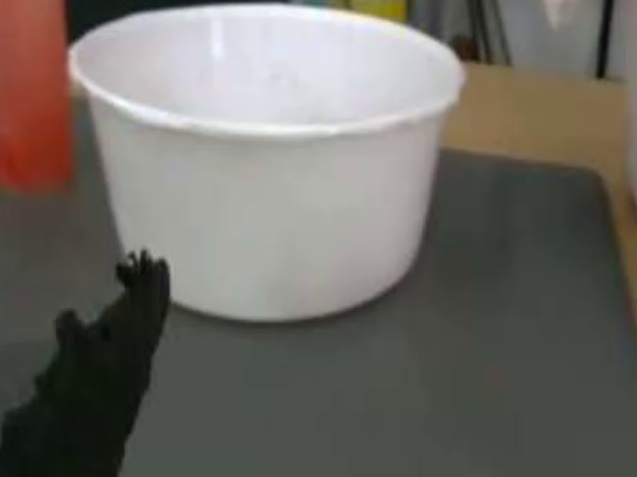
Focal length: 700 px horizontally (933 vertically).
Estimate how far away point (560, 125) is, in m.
0.689
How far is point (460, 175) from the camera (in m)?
0.571
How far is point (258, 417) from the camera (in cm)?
33.3
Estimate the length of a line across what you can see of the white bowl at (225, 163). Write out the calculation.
Real size ≈ 17.8 cm
Edge pixels: (103, 163), (434, 163)
Size in the image = 434 - 103 = 331 px
